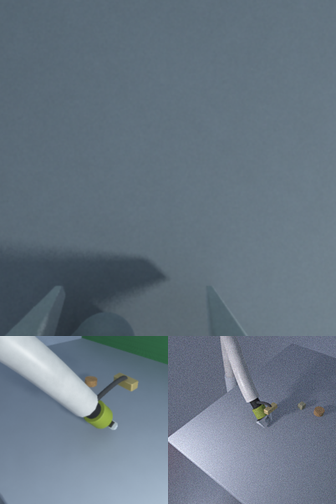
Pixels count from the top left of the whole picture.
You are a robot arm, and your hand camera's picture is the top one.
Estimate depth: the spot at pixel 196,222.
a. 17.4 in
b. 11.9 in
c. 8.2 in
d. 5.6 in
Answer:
d
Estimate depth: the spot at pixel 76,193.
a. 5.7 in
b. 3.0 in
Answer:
a
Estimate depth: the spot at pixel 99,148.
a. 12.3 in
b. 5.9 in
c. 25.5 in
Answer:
b
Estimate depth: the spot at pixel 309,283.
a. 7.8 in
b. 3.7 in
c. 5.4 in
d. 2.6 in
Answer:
c
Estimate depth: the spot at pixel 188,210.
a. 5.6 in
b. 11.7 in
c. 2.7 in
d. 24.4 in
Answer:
a
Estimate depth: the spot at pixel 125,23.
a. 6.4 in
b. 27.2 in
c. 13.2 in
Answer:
a
